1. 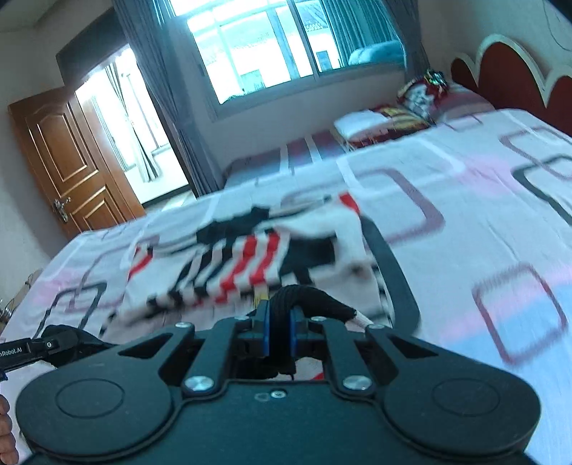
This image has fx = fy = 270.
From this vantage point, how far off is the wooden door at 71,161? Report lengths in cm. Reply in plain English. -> The camera sees the wooden door at 71,161 at a depth of 161cm.
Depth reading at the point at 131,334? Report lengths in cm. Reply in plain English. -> Measured from the camera, the point at 131,334 is 34cm away.
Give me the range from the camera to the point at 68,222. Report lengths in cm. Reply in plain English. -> The depth of the point at 68,222 is 155cm.
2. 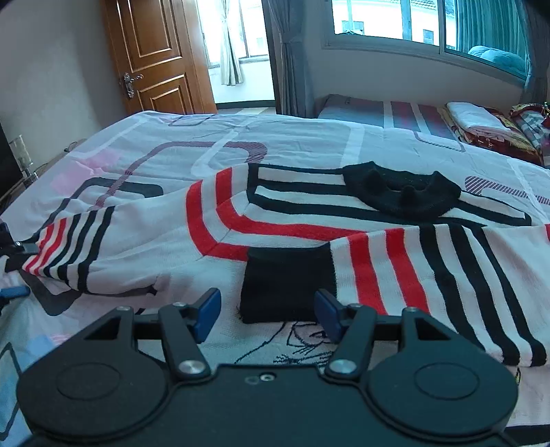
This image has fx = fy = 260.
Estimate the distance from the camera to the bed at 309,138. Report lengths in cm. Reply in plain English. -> The estimated depth of the bed at 309,138 from the camera is 41cm.
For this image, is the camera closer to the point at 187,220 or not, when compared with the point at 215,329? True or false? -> false
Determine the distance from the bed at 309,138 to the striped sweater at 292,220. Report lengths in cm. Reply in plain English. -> The striped sweater at 292,220 lies at a distance from the bed at 309,138 of about 22cm.
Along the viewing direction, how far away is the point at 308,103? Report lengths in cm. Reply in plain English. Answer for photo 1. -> The distance between the camera and the point at 308,103 comes out to 188cm.
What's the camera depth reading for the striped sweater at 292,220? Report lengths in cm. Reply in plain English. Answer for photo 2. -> From the lens, the striped sweater at 292,220 is about 26cm away.
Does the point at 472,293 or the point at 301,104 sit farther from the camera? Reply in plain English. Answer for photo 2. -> Ranking the point at 472,293 and the point at 301,104 by depth, the farther comes out as the point at 301,104.
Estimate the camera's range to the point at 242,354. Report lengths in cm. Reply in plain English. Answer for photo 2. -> Looking through the camera, the point at 242,354 is about 17cm away.
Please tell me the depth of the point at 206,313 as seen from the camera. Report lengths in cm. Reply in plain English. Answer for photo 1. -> The point at 206,313 has a depth from the camera of 34cm.
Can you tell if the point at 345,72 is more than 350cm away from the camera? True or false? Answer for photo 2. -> false
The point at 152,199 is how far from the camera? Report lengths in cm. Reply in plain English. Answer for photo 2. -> The picture puts the point at 152,199 at a depth of 32cm.
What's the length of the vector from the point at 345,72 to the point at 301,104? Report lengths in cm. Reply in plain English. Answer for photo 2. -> The estimated distance from the point at 301,104 to the point at 345,72 is 41cm.
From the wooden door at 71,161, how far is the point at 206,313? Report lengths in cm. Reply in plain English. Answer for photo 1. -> The distance from the wooden door at 71,161 to the point at 206,313 is 221cm.
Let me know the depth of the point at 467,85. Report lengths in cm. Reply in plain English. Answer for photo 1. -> The point at 467,85 has a depth from the camera of 147cm.
